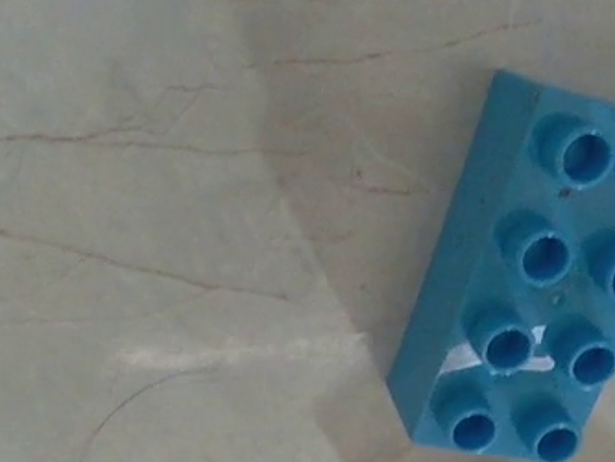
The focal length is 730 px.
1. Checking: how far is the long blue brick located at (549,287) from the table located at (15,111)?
Straight line: 0.089 meters.
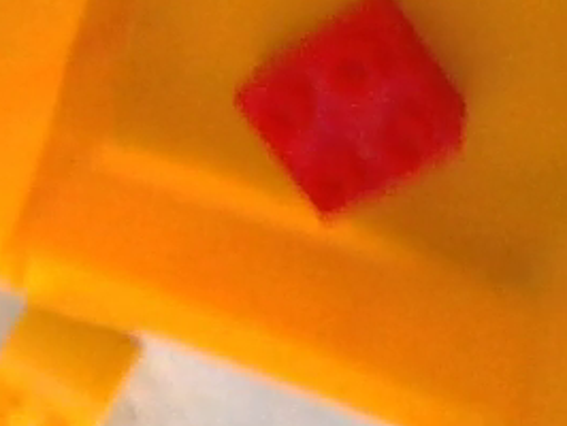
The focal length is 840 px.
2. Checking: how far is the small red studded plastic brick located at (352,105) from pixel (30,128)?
Straight line: 0.058 meters.
